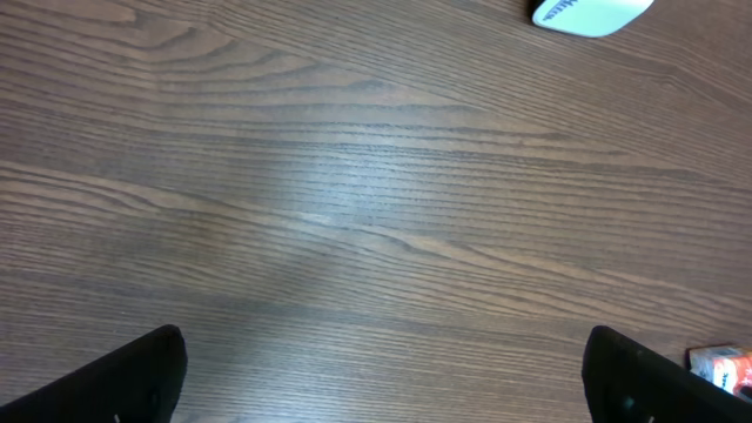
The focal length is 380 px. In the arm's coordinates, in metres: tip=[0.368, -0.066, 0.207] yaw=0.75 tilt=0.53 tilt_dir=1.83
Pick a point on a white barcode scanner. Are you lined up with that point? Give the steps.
White barcode scanner: pixel (585, 18)
Going straight down, the gripper lands at: (304, 256)
Offset right in the image ≈ 0.235 m
Offset up in the image ≈ 0.206 m
Image right, in the arm's axes = (cos(yaw), sin(yaw)) = (cos(0.75), sin(0.75)) = (0.732, 0.682)
Image up, in the arm's axes = (-sin(yaw), cos(yaw)) = (-0.682, 0.732)
Move = offset right · image right + offset up · image up = 0.235 · (0.732, 0.682) + 0.206 · (-0.682, 0.732) = (0.032, 0.311) m
New position = tip + move = (0.368, -0.066) + (0.032, 0.311) = (0.400, 0.245) m
Length of the move = √(0.032² + 0.311²) = 0.313 m
Lined up (within 0.02 m)? 0.313 ≥ 0.02, so no
